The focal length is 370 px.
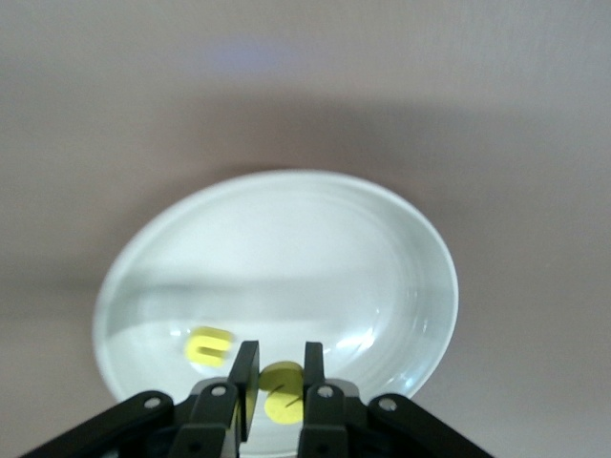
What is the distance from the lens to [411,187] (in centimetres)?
20.3

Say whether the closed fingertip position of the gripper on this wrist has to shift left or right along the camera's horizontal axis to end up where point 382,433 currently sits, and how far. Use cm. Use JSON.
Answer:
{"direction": "right", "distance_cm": 3.2}

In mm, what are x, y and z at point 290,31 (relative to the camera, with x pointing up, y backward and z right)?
(87, -160, -8)

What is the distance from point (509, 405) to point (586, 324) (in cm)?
9.0

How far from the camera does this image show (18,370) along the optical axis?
0.212m

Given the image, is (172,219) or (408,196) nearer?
(172,219)

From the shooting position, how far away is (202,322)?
212 millimetres

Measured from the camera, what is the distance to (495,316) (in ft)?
0.840

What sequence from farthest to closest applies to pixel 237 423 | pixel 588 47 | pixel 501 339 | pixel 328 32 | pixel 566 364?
pixel 566 364 → pixel 501 339 → pixel 588 47 → pixel 328 32 → pixel 237 423

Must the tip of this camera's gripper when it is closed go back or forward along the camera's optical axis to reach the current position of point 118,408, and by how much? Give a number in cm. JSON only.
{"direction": "back", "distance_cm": 5.8}

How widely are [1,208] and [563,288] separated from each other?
33.8 centimetres

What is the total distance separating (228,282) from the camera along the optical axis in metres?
0.204

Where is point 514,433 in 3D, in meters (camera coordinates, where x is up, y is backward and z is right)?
(-0.180, -0.323, 0.182)

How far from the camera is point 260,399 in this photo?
0.635ft

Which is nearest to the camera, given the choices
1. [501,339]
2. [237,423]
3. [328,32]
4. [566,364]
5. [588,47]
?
[237,423]

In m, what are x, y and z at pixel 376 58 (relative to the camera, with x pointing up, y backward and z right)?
(0.080, -0.171, 0.032)

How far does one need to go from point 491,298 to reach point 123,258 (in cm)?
22.6

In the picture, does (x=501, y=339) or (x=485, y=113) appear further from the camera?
(x=501, y=339)

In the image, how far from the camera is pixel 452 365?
27.1 centimetres

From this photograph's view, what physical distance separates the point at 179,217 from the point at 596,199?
0.807ft

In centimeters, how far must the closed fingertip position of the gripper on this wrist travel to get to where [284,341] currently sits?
6.5

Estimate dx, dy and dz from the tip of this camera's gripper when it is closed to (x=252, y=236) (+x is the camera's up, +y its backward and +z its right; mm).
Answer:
(57, -30, -18)

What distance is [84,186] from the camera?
0.570 feet

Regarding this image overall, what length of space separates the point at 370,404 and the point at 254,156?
122 millimetres

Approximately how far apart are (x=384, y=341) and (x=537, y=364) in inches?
5.69

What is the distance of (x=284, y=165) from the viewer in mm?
185

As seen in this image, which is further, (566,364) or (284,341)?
(566,364)
